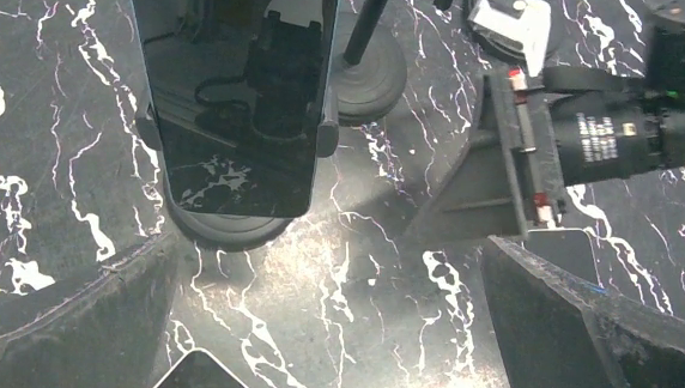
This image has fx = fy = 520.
- less depth (the surface at x=596, y=379 vs the surface at x=495, y=150): surface at x=596, y=379
- farther object (the surface at x=674, y=134 | the surface at x=420, y=179): surface at x=420, y=179
- the surface at x=387, y=180/the surface at x=46, y=163 farther from lens: surface at x=387, y=180
- sensor-to-surface at x=54, y=139 distance (cm): 41
- the surface at x=420, y=179 distance from the surface at x=596, y=379 (cm): 39
